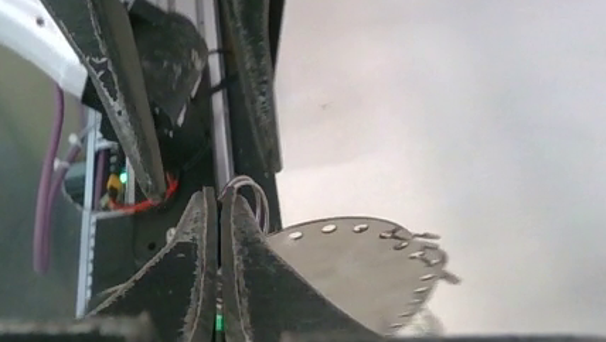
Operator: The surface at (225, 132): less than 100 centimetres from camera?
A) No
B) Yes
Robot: B
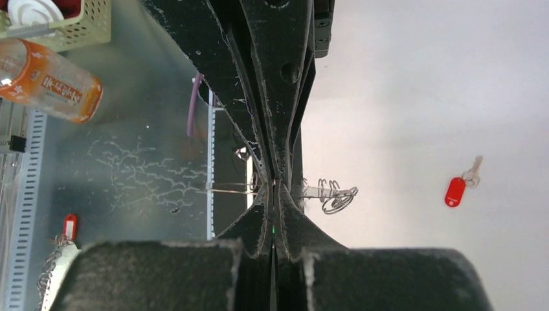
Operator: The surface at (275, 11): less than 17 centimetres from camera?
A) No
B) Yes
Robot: B
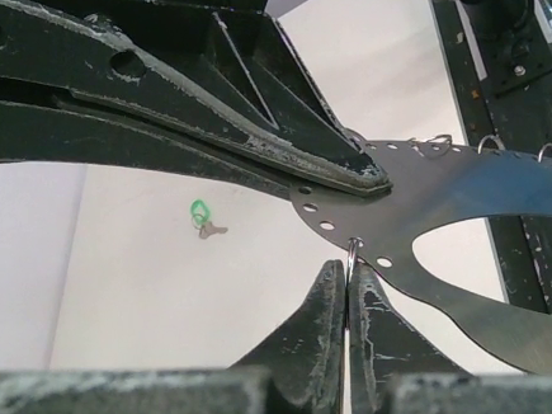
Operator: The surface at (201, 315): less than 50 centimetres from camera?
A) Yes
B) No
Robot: B
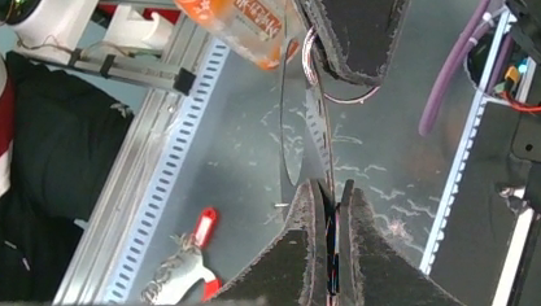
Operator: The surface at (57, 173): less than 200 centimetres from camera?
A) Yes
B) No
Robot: A
